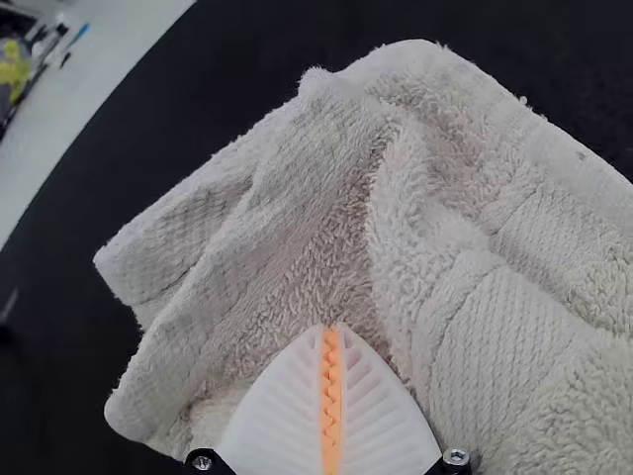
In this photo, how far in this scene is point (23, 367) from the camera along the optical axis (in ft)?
0.867

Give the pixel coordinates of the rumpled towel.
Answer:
(296,218)

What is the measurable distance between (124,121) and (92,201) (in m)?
0.066

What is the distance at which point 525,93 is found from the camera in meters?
0.149

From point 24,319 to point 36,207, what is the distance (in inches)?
4.71

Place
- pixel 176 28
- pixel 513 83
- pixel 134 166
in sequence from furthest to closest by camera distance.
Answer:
1. pixel 176 28
2. pixel 134 166
3. pixel 513 83

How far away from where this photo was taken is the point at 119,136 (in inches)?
12.80

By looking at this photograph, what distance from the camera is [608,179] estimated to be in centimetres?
11.6

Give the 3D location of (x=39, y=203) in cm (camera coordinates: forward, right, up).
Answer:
(37.6, -22.6, 3.7)

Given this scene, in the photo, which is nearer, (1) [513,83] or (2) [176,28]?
(1) [513,83]

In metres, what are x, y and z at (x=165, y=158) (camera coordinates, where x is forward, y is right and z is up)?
(0.265, -0.081, 0.046)

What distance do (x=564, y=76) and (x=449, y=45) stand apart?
5.2 centimetres

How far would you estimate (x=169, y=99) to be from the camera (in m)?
0.303

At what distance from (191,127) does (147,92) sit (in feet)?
0.313

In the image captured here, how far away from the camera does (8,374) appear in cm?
27.5

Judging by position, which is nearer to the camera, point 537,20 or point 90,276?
point 537,20

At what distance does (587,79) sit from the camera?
0.137m

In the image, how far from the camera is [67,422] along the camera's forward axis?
0.686 feet
